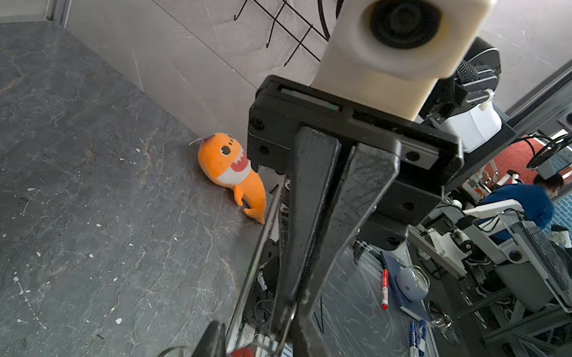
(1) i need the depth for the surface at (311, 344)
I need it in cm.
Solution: 8.1 cm.
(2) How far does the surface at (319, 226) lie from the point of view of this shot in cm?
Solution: 11.7 cm.
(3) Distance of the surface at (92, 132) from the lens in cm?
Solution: 52.3 cm.
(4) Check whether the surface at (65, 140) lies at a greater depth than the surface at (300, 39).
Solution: Nope.
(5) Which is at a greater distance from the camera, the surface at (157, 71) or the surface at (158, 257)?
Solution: The surface at (157, 71).
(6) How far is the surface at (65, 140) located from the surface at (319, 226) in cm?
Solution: 55.1 cm.
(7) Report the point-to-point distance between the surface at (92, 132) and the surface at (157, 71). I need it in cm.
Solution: 29.8 cm.
